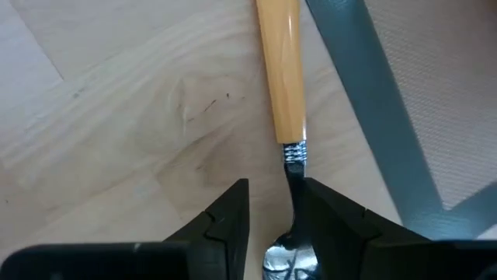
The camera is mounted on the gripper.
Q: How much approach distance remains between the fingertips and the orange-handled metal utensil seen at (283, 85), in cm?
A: 1.1
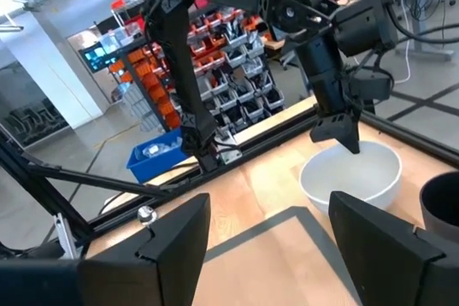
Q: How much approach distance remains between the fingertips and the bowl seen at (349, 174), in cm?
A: 33.3
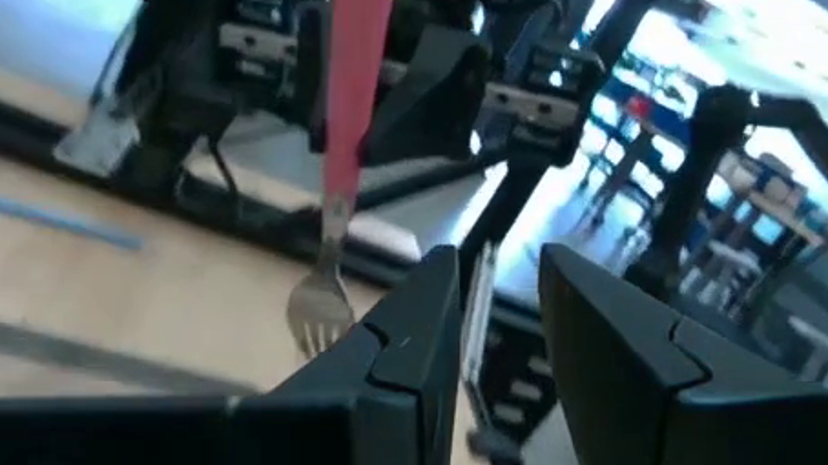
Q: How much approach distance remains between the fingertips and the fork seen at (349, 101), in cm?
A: 9.2
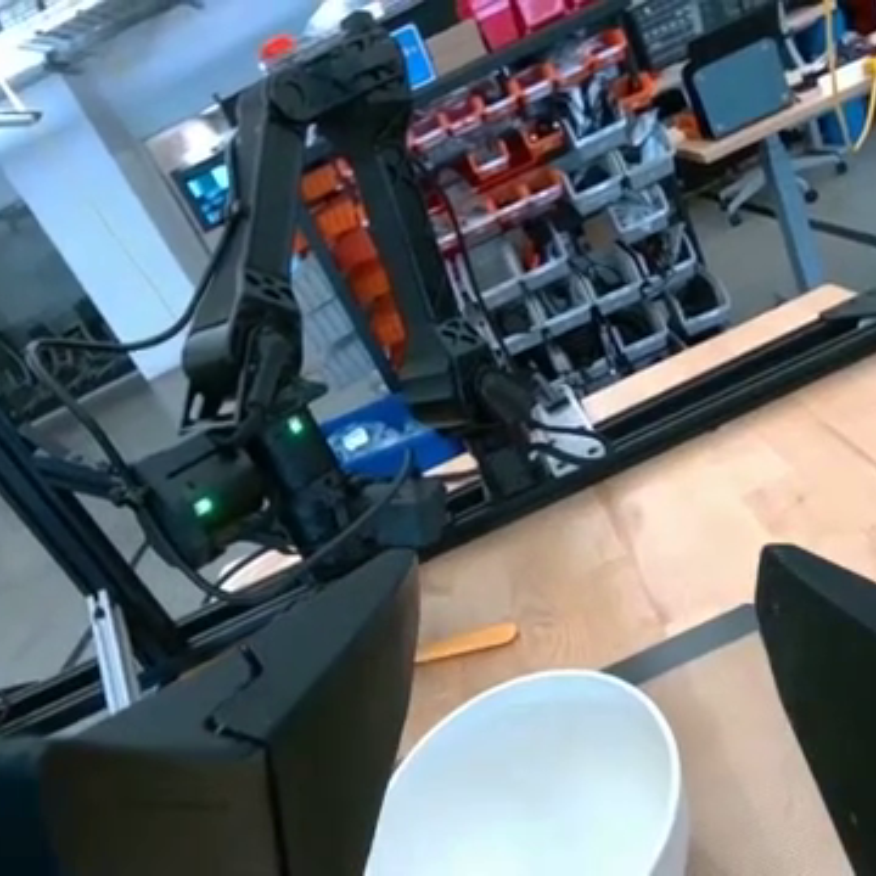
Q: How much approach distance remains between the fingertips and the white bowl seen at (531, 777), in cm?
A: 22.8
